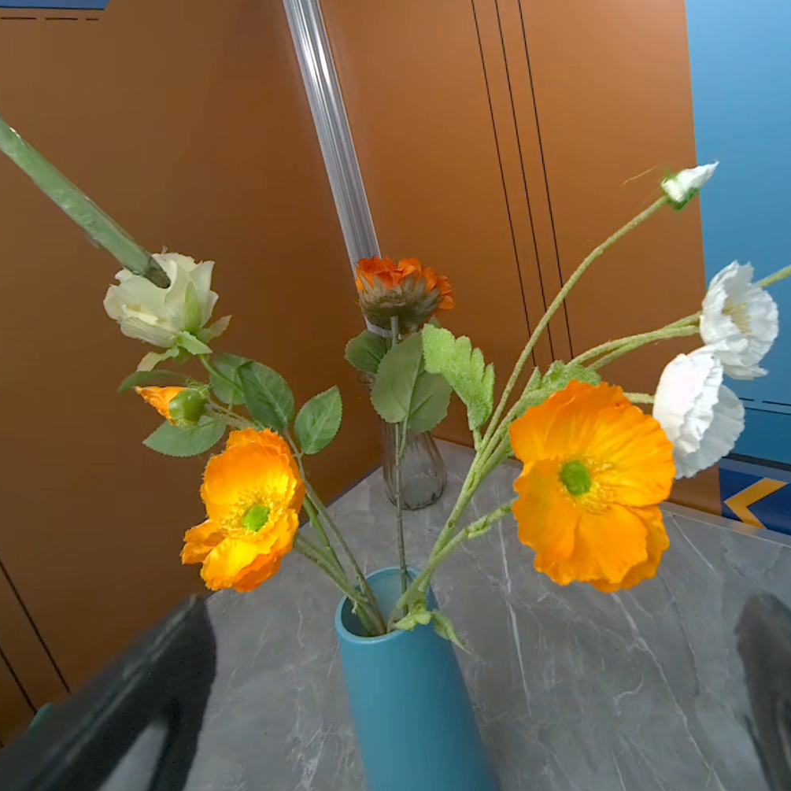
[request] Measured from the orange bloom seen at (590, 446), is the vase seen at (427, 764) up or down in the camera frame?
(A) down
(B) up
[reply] A
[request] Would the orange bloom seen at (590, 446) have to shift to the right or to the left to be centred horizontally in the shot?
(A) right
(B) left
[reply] B
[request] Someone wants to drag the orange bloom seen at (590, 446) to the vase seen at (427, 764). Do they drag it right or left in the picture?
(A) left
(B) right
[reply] A
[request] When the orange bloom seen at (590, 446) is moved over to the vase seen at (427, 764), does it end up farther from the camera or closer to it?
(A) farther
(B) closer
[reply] A
